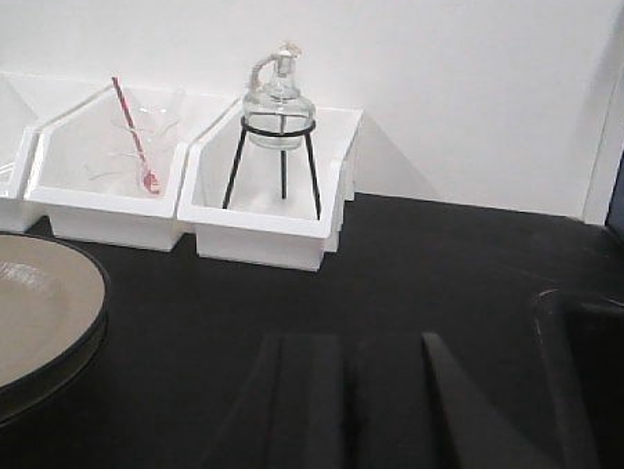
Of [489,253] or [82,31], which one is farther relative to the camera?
[82,31]

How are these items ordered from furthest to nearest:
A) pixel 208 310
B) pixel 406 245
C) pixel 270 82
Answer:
pixel 406 245, pixel 270 82, pixel 208 310

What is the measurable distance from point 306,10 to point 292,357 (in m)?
0.759

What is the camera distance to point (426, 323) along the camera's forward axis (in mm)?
647

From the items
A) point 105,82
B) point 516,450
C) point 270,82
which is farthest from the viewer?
point 105,82

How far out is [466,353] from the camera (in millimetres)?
608

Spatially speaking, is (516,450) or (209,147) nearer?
(516,450)

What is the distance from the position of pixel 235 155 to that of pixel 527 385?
1.232ft

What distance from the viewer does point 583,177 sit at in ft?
2.751

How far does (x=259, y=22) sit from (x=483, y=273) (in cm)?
40.0

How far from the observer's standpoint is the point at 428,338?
0.112 m

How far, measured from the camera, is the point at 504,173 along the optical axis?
856 mm

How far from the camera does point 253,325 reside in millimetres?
632

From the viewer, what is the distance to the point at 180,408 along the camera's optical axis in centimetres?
53.7

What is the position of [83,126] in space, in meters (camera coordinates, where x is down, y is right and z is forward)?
(-0.121, -0.255, 0.786)

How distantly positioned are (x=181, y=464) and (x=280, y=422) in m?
0.427

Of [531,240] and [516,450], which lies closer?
[516,450]

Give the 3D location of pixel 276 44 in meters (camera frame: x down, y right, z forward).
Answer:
(-0.232, -0.044, 0.837)

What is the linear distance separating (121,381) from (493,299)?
1.174 ft

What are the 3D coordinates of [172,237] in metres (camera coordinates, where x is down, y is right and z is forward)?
(0.003, -0.147, 0.739)

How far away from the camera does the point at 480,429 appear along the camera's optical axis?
0.290 ft

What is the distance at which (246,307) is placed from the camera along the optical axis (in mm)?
655

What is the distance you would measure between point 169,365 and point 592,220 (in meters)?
0.551
